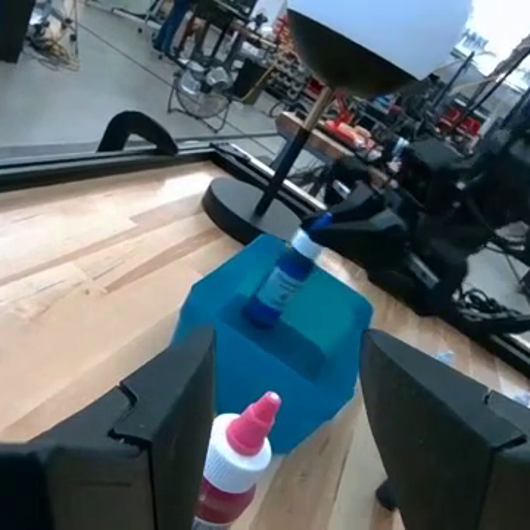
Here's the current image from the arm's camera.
Seen in this image, does the gripper lie right or left of the white cap at 236,470?
right

Hey, how would you shift the blue bottle at 295,267 so it ends up where the white cap at 236,470 is? Use the camera's left/right, up/down and forward/back.
4.1 centimeters to the left, then 7.7 centimeters down, then 21.7 centimeters back

